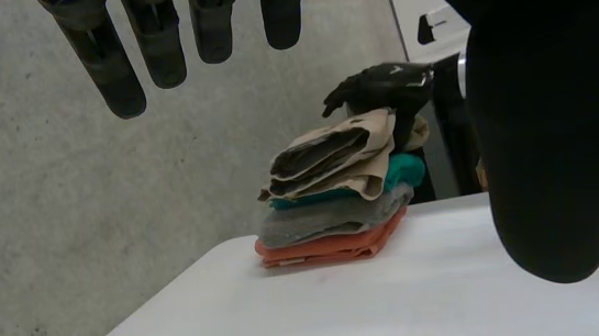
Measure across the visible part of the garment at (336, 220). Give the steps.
Actual span ~ 5.1 cm
Endpoints: (332, 200), (340, 234)
Apparent span = sqrt((340 - 332)**2 + (234 - 200)**2) = 35 px
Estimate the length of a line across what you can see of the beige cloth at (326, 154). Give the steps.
Actual span ~ 14.9 cm
Endpoints: (278, 155), (388, 154)
Apparent span = sqrt((388 - 278)**2 + (155 - 154)**2) = 110 px
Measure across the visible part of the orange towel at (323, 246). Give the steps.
Actual span ~ 21.9 cm
Endpoints: (262, 261), (394, 230)
Apparent span = sqrt((394 - 262)**2 + (261 - 230)**2) = 136 px
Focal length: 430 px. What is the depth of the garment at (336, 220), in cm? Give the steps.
Distance from the camera = focal length * actual span / apparent span = 430 * 5.1 / 35 = 62.7 cm
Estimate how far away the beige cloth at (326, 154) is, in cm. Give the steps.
Distance from the camera = focal length * actual span / apparent span = 430 * 14.9 / 110 = 58.2 cm
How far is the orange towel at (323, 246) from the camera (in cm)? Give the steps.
Distance from the camera = focal length * actual span / apparent span = 430 * 21.9 / 136 = 69.2 cm
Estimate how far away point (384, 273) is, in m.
0.57
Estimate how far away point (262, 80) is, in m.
1.28
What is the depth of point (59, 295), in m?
0.69
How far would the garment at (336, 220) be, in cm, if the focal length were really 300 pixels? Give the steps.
Distance from the camera = focal length * actual span / apparent span = 300 * 5.1 / 35 = 43.7 cm
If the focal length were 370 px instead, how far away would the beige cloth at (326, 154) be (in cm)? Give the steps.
Distance from the camera = focal length * actual span / apparent span = 370 * 14.9 / 110 = 50.1 cm
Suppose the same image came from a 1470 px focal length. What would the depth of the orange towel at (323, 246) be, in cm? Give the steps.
Distance from the camera = focal length * actual span / apparent span = 1470 * 21.9 / 136 = 236.7 cm
